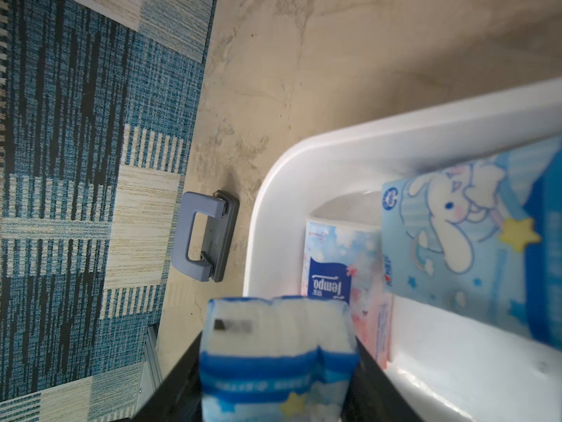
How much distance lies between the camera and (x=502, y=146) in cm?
8.3

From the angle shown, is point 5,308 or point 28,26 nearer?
point 28,26

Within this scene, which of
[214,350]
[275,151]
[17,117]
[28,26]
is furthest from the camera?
[17,117]

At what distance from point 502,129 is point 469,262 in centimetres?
4.1

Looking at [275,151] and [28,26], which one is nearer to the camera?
[275,151]

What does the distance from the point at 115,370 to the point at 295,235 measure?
2.202 feet

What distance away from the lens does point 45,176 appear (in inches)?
15.03

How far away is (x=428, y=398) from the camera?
126 mm

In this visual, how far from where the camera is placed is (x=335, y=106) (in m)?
0.19

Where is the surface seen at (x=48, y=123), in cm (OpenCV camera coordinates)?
(-36.8, -12.8, 36.3)

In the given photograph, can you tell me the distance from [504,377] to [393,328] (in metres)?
0.05

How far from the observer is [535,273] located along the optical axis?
2.54 inches

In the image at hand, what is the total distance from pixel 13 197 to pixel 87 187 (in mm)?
96

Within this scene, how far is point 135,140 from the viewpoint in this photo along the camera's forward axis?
0.44 meters

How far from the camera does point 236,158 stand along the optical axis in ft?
1.00

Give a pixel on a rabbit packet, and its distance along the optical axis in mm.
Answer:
(453, 234), 88 mm

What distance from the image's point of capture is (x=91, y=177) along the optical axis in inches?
16.46

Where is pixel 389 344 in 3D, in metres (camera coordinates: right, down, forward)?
(0.065, 0.075, 0.144)
